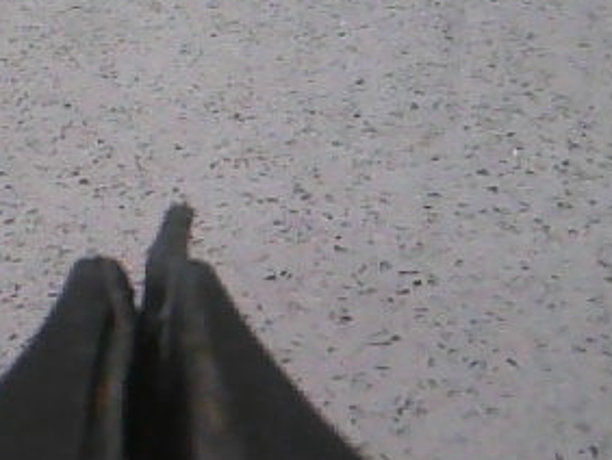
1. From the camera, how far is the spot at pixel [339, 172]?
~27.5 cm
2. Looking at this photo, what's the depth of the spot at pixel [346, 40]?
~33.8 cm
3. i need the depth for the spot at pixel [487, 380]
~21.6 cm
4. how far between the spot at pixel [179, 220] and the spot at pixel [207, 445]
~15.9 cm
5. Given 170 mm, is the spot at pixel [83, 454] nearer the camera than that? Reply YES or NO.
YES
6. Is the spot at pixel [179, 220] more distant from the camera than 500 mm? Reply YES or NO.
NO
